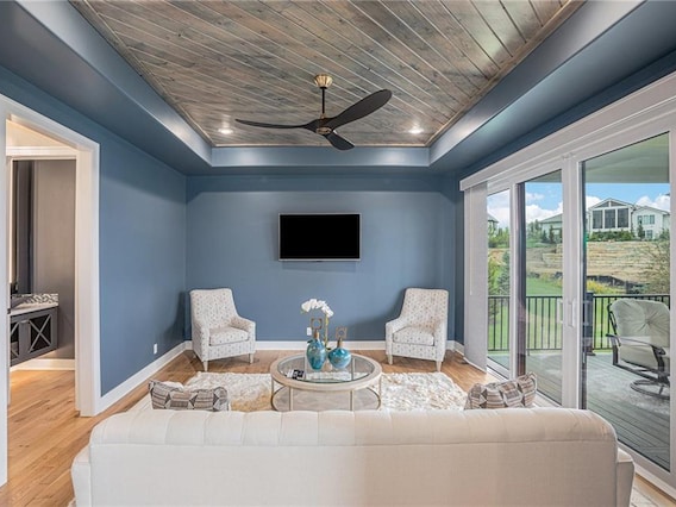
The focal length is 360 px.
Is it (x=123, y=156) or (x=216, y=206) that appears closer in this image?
(x=123, y=156)

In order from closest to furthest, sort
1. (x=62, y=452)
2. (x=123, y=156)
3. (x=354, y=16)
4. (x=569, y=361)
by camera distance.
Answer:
(x=354, y=16) → (x=62, y=452) → (x=569, y=361) → (x=123, y=156)

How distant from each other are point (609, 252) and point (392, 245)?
300 cm

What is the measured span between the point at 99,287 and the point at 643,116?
448cm

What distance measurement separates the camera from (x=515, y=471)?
52.0 inches

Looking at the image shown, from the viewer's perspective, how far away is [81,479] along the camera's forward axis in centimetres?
129

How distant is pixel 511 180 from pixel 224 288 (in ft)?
13.5

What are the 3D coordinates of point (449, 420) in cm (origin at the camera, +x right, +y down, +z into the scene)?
(42, 63, 135)

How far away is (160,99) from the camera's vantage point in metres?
3.30

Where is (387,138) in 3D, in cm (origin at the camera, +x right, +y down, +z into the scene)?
(63, -147, 460)

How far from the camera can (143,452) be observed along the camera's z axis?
1282 millimetres

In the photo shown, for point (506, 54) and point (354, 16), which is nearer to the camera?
point (354, 16)

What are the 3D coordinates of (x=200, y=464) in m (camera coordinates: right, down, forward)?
(-0.50, 0.76, 1.29)

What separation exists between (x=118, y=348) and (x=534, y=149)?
453 centimetres

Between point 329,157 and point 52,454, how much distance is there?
4.09 metres

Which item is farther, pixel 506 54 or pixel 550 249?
pixel 550 249

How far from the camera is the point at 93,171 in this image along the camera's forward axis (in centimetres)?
328

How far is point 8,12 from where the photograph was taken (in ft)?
5.81

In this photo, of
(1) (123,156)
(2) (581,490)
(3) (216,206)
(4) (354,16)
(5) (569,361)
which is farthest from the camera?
(3) (216,206)

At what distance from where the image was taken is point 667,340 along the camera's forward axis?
7.56ft

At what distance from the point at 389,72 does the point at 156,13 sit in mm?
1665

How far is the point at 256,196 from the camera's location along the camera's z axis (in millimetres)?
5452

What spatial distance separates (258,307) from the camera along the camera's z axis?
17.9 ft
